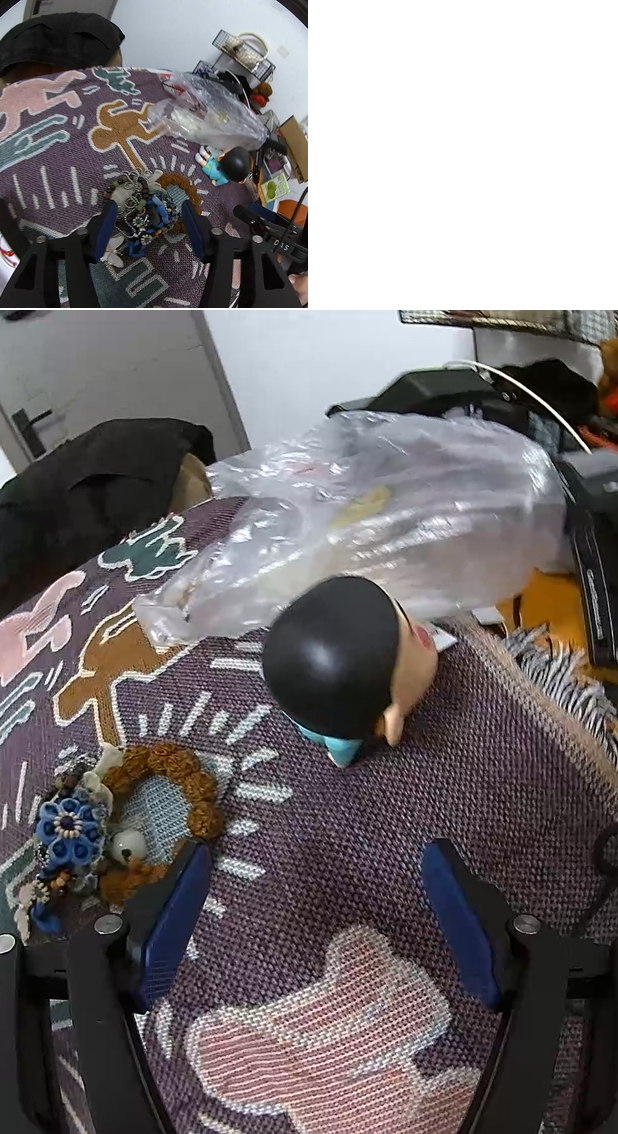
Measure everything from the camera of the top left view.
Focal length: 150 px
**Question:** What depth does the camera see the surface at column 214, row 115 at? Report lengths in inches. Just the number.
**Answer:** 10.0

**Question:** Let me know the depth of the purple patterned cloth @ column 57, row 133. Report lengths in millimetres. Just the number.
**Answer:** 195

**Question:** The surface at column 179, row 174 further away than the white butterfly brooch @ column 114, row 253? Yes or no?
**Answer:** yes

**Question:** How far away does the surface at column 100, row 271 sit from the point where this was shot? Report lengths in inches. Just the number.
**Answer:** 4.8

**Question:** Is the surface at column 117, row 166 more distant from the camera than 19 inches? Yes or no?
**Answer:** no

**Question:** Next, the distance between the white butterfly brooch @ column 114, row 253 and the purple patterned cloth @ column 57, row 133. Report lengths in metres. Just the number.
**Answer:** 0.196

